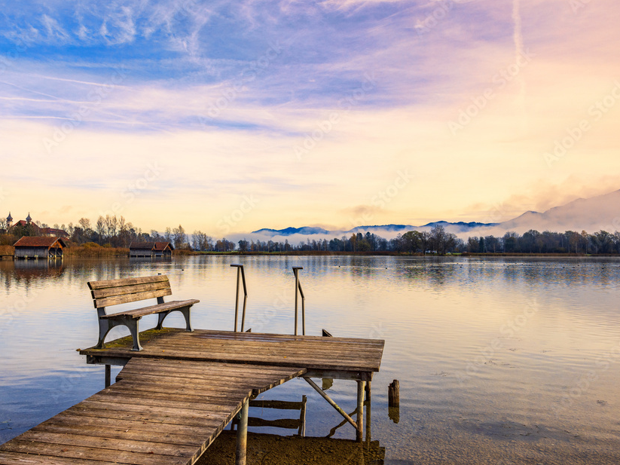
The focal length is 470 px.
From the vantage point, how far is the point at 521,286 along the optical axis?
36.3 metres

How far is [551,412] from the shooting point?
9.15 metres

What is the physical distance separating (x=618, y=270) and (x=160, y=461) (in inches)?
2733

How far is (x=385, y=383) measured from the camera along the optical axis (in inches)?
428

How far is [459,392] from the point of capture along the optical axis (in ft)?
33.9

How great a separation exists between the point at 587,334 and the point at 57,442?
1777 centimetres

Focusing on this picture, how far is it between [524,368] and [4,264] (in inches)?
2810

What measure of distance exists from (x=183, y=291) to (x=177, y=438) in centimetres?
2658

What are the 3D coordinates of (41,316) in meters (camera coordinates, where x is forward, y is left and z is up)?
(19.43, 11.40, -3.56)

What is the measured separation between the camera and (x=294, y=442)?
7.48 metres

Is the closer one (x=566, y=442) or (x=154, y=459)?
(x=154, y=459)

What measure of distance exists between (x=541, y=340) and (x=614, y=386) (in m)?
5.43

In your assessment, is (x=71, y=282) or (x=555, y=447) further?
(x=71, y=282)

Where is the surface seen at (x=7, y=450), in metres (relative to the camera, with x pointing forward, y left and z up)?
(4.52, 3.00, -2.16)

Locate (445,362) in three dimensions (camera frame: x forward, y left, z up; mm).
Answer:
(13060, -3674, -3536)

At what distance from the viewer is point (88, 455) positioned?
4503 millimetres

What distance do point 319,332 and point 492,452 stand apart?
10050 mm

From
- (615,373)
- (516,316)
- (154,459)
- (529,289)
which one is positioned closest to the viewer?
(154,459)

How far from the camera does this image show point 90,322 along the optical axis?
1831cm

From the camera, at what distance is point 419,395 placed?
1008 centimetres

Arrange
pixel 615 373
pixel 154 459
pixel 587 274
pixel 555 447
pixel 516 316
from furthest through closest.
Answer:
pixel 587 274
pixel 516 316
pixel 615 373
pixel 555 447
pixel 154 459

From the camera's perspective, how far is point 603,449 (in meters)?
7.45

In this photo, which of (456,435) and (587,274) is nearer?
(456,435)
